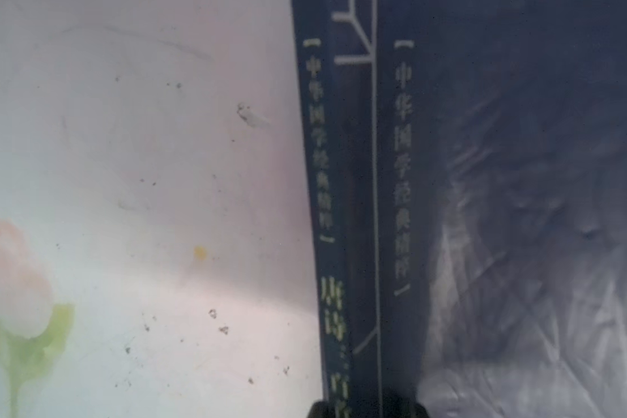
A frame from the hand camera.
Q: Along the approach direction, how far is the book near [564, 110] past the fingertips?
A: 1.6 cm.
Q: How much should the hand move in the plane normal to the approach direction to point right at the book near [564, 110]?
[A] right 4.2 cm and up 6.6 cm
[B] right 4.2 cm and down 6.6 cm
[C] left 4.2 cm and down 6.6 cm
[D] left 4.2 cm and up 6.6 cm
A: [A]
